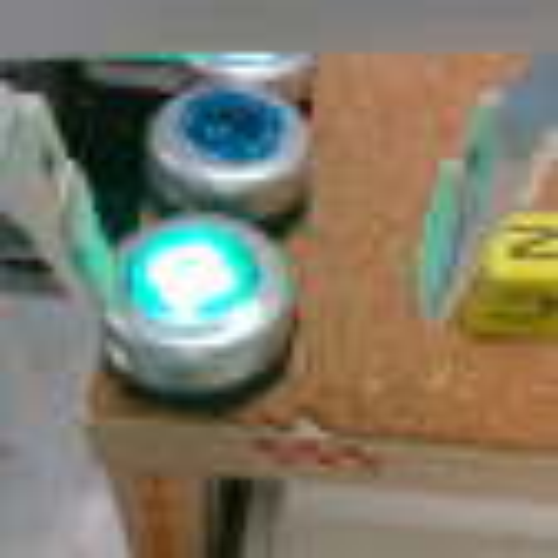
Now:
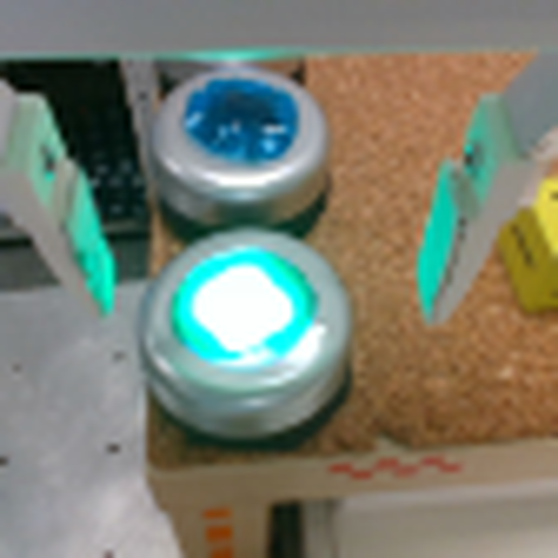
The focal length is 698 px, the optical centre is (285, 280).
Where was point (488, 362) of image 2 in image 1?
[421, 370]
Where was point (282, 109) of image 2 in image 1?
[269, 119]
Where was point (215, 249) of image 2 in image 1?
[181, 224]
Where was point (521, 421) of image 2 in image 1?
[438, 425]
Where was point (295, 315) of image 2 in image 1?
[236, 287]
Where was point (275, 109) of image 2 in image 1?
[263, 119]
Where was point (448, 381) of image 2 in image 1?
[379, 382]
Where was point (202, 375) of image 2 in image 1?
[142, 324]
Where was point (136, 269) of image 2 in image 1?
hidden
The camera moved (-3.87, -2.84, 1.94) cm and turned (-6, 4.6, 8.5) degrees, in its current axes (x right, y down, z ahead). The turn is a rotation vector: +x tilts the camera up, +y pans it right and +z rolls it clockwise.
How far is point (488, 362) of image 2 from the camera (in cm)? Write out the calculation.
Same point in image 1: (421, 370)
Lens distortion: small
Corrected for the turn = (421, 370) rotated by (6, -4.6, -8.5) degrees = (369, 279)
Parallax in x = 369 − 488 = -119 px
Pixels from centre = 369 − 285 = 84 px
Depth = (focal length × move right − pixels from centre × move ahead) ÷ parallax = (698 × (-3.87) − 84 × 1.94) ÷ (-119) = (-2701.26 − 162.96) ÷ (-119) = -2864.22 ÷ (-119) = 24.1 cm
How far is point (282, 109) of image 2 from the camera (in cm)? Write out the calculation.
Same point in image 1: (269, 119)
Lens distortion: small
Corrected for the turn = (269, 119) rotated by (6, -4.6, -8.5) degrees = (181, 47)
Parallax in x = 181 − 282 = -101 px
Pixels from centre = 181 − 285 = -104 px
Depth = (focal length × move right − pixels from centre × move ahead) ÷ parallax = (698 × (-3.87) − (-104) × 1.94) ÷ (-101) = (-2701.26 − (-201.76)) ÷ (-101) = -2499.5 ÷ (-101) = 24.7 cm
